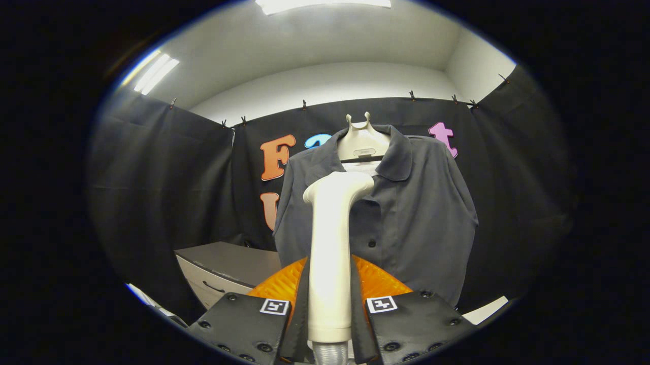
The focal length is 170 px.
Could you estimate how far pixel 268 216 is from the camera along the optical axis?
3.538 feet

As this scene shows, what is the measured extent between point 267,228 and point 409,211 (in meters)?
1.040

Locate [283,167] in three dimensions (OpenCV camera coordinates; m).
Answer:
(-0.308, -0.166, 1.077)

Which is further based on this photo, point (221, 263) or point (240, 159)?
point (240, 159)

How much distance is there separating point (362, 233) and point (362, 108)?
1.004 meters

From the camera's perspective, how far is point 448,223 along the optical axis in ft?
0.834

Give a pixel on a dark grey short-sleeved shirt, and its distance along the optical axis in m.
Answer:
[406, 213], 0.285 m

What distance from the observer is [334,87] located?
1.489m

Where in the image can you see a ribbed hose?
(330, 353)

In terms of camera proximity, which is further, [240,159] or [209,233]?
[240,159]

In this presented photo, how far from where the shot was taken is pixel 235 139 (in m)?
1.215

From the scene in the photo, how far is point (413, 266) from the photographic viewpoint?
25.7 cm

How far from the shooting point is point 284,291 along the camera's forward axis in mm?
78

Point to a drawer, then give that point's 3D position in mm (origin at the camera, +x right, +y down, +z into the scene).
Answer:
(223, 268), at (-348, 301, 403)

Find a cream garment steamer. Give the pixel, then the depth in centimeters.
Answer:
(331, 243), 11.6 centimeters

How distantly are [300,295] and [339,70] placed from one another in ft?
7.620

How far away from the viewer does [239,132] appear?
48.02 inches

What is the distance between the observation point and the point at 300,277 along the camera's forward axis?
9.7cm

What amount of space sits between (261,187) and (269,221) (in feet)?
0.921

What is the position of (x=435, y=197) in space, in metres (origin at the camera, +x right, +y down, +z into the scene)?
(0.206, 0.020, 0.277)

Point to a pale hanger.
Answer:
[361, 141]

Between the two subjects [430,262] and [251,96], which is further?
[251,96]
